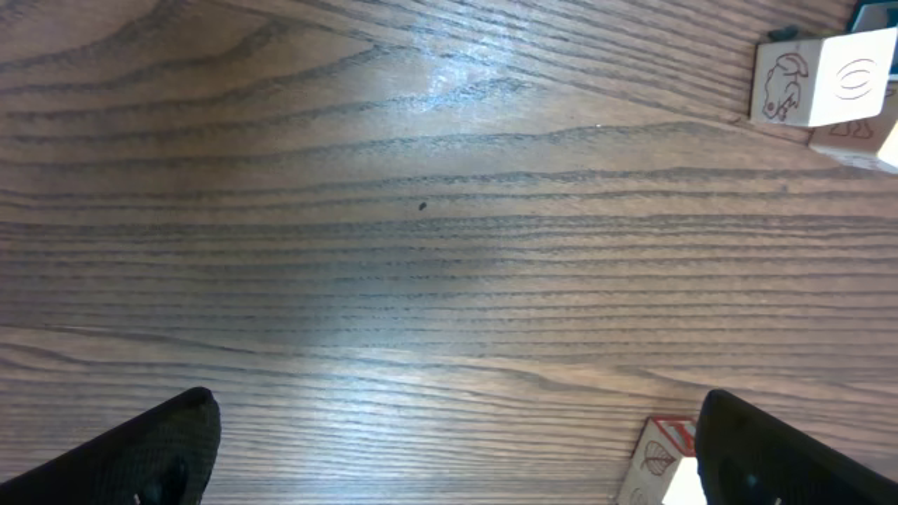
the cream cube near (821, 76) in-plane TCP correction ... 13 cm right, 6 cm up
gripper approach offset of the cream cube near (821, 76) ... 10 cm
